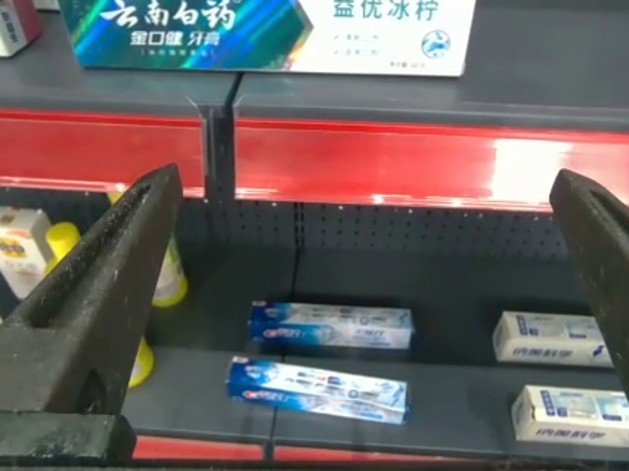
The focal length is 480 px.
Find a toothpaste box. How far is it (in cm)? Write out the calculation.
Pixel: (300, 389)
Opposite edges: (228, 377), (406, 405)
Span in the image = sqrt((406 - 228)^2 + (405 - 377)^2) = 180 px
Actual span ≈ 19.9 cm
Depth = focal length * actual span / span in the image = 480 * 19.9 / 180 = 53.1 cm
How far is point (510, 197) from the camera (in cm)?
24.3
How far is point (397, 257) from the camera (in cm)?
71.7
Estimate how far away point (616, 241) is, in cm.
10.1
